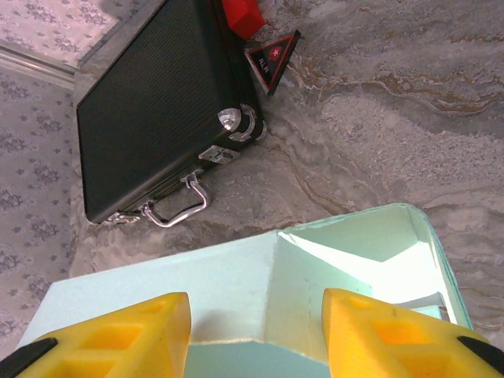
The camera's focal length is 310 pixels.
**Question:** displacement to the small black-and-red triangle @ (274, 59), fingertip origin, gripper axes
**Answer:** right: 23 millimeters; up: 58 millimeters; forward: 282 millimeters

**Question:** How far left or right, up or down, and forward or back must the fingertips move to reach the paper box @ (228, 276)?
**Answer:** left: 9 millimeters; up: 1 millimeter; forward: 12 millimeters

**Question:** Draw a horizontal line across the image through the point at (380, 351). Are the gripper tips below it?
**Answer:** no

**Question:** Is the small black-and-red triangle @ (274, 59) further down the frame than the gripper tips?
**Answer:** no

